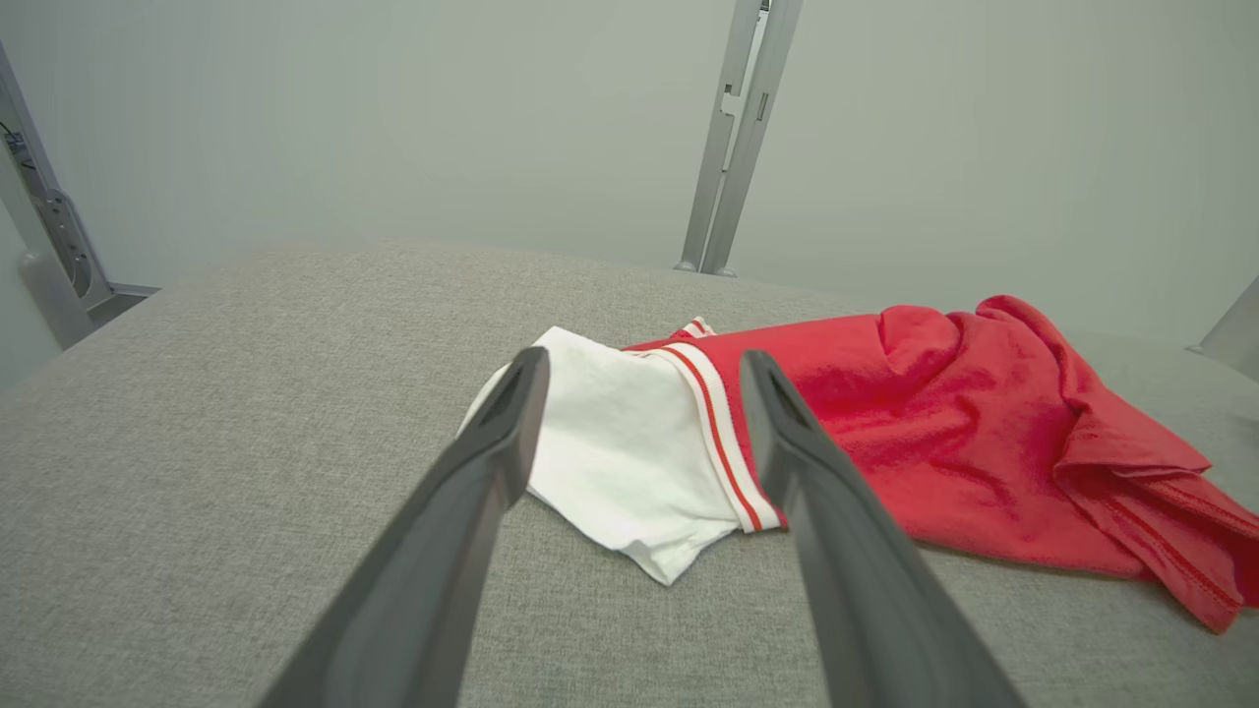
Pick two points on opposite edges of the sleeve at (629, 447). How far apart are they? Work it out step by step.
Real size ≈ 11.5 cm
Endpoints: (584, 337), (682, 572)
Apparent size = √((682 - 584)² + (572 - 337)²) = 255 px
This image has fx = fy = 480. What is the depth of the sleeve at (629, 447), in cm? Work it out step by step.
Depth = focal length × real size / apparent size = 480 × 11.5 / 255 = 21.6 cm
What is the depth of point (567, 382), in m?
0.235
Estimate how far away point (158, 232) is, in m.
0.757
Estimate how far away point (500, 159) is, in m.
0.701
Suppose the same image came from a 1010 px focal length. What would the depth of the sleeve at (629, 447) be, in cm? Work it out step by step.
Depth = focal length × real size / apparent size = 1010 × 11.5 / 255 = 45.5 cm
